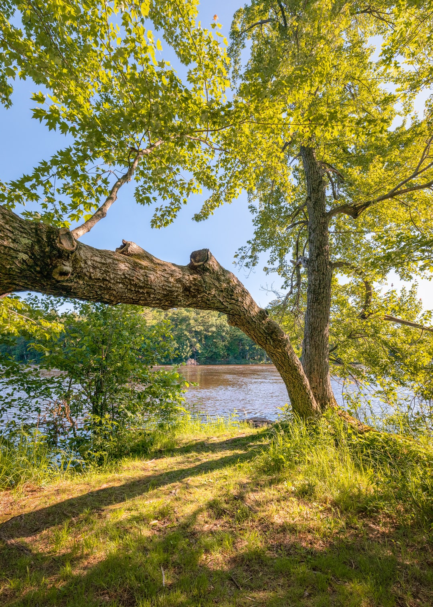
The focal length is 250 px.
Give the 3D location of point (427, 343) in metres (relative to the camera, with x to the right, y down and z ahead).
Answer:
(4.45, 0.83, 5.34)

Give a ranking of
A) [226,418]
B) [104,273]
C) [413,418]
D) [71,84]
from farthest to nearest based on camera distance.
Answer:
1. [226,418]
2. [413,418]
3. [71,84]
4. [104,273]

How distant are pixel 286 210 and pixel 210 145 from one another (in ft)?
15.5

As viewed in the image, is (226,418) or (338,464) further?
(226,418)

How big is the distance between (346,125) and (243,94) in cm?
132

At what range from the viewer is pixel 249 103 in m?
3.11

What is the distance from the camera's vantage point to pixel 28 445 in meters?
3.96

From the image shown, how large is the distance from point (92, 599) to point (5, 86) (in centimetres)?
471

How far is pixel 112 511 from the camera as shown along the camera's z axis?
8.86 ft

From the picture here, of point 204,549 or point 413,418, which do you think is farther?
point 413,418

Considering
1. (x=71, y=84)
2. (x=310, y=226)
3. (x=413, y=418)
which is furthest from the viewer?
(x=310, y=226)

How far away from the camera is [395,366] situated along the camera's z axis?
5539 mm

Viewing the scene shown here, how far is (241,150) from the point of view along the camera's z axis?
3.88 metres

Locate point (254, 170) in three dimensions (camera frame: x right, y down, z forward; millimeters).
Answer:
(686, -2382, 4543)

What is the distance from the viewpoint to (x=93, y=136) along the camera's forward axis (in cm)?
266

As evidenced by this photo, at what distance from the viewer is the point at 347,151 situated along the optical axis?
6.05m

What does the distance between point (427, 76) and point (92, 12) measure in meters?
4.24

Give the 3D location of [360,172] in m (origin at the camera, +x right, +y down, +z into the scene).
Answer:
(3.55, -3.24, 6.27)

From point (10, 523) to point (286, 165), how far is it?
6.48m

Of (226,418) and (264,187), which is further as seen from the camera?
(226,418)

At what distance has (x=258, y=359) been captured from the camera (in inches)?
1962

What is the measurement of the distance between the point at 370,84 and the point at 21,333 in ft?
25.7

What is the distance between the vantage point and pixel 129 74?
2.63m
